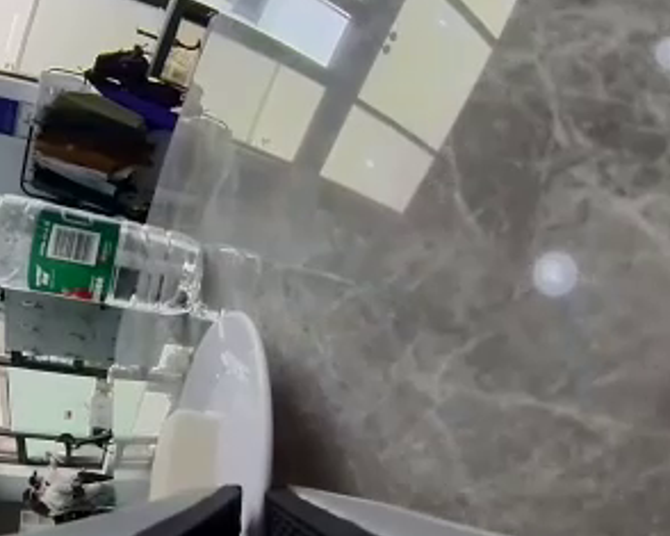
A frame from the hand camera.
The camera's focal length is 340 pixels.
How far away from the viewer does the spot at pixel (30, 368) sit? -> The spot at pixel (30, 368) is at a depth of 339 cm.
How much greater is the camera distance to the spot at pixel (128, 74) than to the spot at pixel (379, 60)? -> Along the optical axis, the spot at pixel (128, 74) is offset behind the spot at pixel (379, 60) by 214 cm.
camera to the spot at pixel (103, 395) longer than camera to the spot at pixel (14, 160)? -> Yes.
